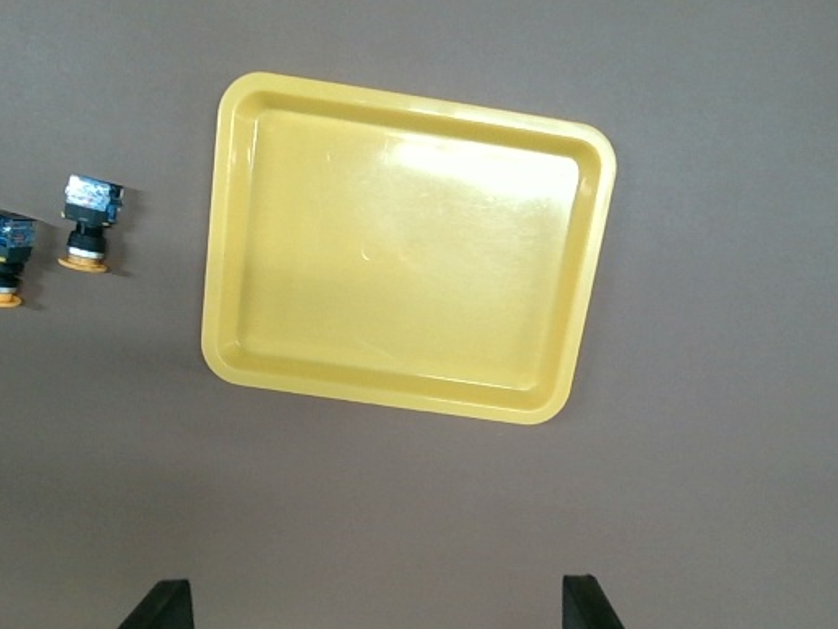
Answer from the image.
- Euclidean distance to the yellow tray at (406, 244) from fingertips: 42.7 cm
